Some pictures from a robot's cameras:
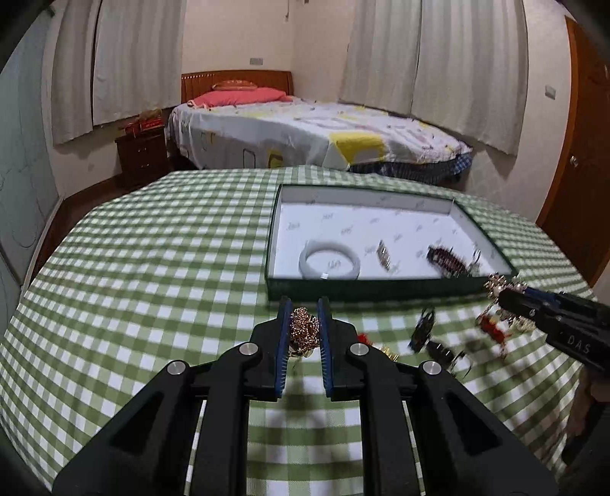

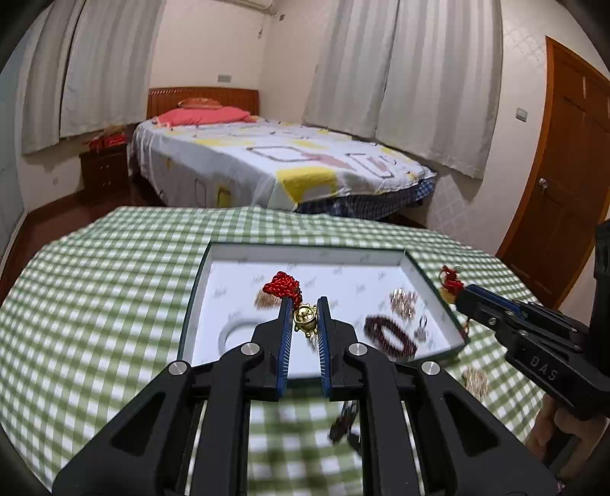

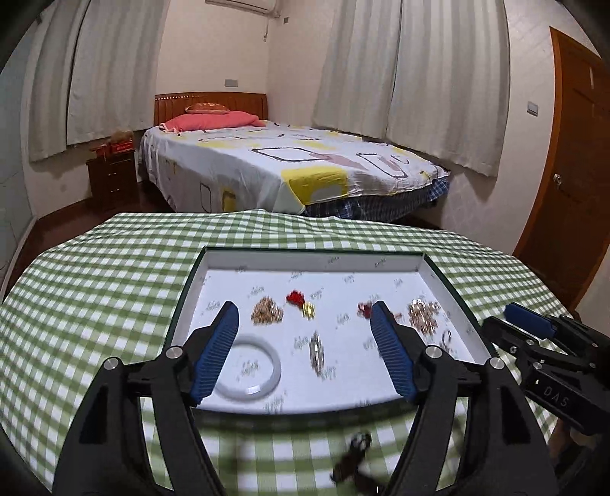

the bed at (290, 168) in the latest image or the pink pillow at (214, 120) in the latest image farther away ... pink pillow
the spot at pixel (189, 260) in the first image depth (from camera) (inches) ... 10
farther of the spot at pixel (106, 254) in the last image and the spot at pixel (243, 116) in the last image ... spot at pixel (243, 116) in the last image
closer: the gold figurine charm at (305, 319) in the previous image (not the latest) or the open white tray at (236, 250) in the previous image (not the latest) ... gold figurine charm
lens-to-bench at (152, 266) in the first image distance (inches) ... 10
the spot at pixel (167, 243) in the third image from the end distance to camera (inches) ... 11
